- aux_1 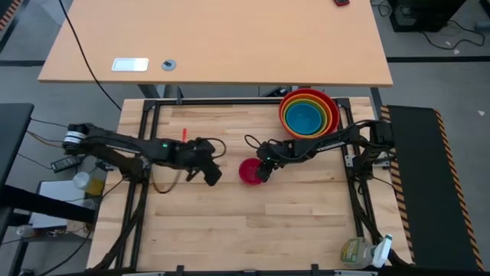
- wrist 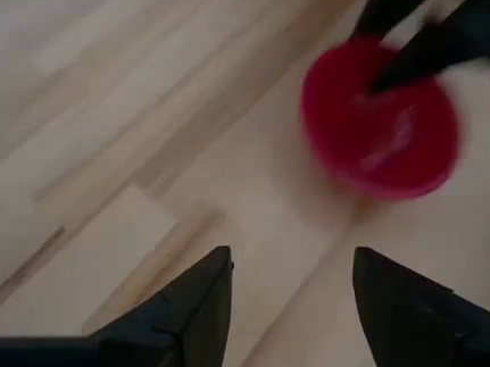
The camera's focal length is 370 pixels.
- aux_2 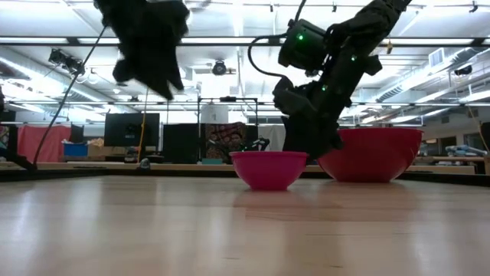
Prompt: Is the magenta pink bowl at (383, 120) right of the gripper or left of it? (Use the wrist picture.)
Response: right

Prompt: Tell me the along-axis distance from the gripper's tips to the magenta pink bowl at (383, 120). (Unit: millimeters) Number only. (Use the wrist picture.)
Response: 176

